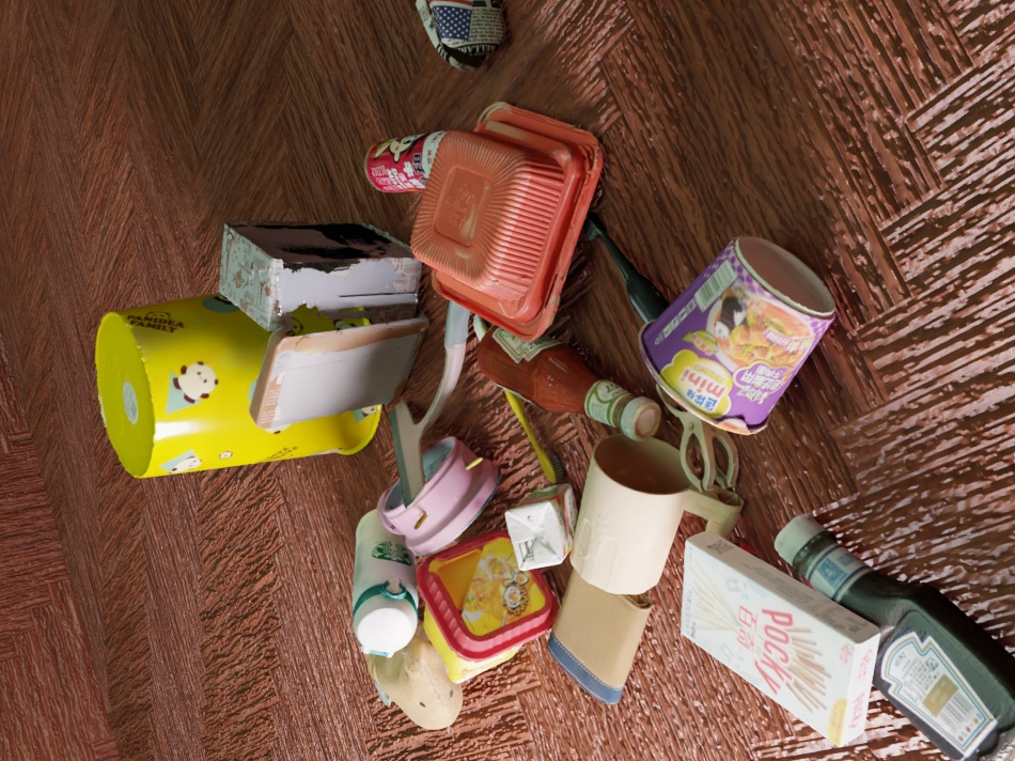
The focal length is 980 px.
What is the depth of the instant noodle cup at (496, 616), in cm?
96.6
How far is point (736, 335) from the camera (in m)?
0.617
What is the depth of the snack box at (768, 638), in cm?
68.9
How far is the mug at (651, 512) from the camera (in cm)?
78.6
